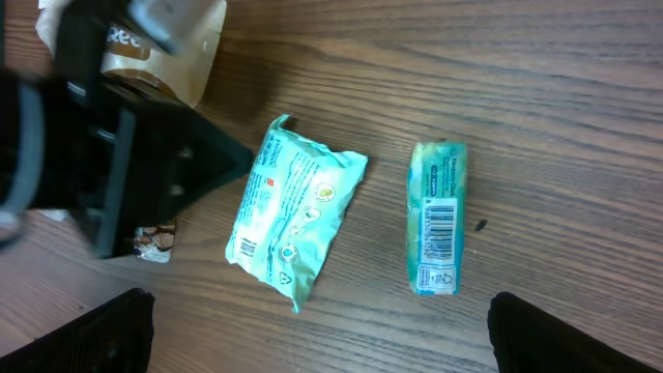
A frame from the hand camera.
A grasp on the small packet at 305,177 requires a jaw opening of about 6.8 centimeters.
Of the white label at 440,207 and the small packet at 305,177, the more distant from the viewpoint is the small packet.
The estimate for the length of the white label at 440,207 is 3.1 centimeters.
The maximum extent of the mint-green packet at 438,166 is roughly 7.3 centimeters.
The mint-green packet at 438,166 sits 15.8 centimeters from the camera.
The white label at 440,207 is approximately 1.6 centimeters in width.
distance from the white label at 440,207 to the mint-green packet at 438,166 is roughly 2.0 centimeters
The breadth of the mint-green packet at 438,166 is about 2.6 centimeters.
